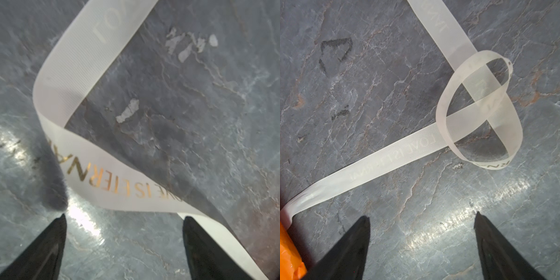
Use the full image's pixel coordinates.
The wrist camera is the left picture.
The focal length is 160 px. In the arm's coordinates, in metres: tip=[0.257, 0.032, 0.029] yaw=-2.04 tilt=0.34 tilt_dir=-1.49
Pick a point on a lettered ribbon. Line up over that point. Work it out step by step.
Lettered ribbon: pixel (78, 72)
Going straight down, the gripper lands at: (111, 206)
Error right in the picture ≈ -0.016 m
Error up in the picture ≈ 0.083 m
Picture right, in the arm's axes = (cos(yaw), sin(yaw)) = (cos(-2.04), sin(-2.04)) = (-0.452, -0.892)
Picture up, in the arm's axes = (-sin(yaw), cos(yaw)) = (0.892, -0.452)
Move = error right · picture right + error up · picture up = -0.016 · (-0.452, -0.892) + 0.083 · (0.892, -0.452) = (0.081, -0.023) m
New position = tip + move = (0.257, 0.032) + (0.081, -0.023) = (0.338, 0.009) m
Length of the move = √(0.081² + (-0.023)²) = 0.084 m
Lined up already (within 0.02 m)? 0.084 ≥ 0.02, so no
